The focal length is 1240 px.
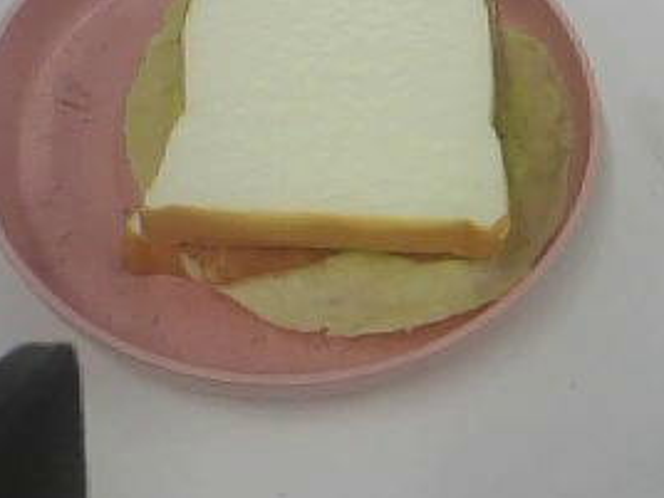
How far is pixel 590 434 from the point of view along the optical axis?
14.98 inches

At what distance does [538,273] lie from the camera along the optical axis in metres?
0.375

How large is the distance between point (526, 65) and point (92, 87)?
0.503 feet

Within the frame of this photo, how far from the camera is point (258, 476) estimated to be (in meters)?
0.372

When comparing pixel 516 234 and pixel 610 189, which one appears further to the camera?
pixel 610 189

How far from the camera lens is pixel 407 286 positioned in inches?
14.75

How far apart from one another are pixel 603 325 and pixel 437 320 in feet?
0.205

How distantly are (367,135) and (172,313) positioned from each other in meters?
0.083

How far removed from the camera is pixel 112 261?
1.334ft

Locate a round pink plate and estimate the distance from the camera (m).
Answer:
(35, 184), 0.417 m

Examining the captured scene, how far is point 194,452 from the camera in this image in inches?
14.79

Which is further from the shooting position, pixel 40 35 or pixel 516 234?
pixel 40 35

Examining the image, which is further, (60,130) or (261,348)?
(60,130)

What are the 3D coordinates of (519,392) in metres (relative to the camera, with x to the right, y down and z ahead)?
(0.058, 0.044, 0.388)

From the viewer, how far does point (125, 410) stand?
1.255ft

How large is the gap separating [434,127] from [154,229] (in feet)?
0.291

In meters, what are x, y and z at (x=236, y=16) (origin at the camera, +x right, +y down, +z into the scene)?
(-0.031, -0.075, 0.399)

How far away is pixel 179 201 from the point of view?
0.363 m
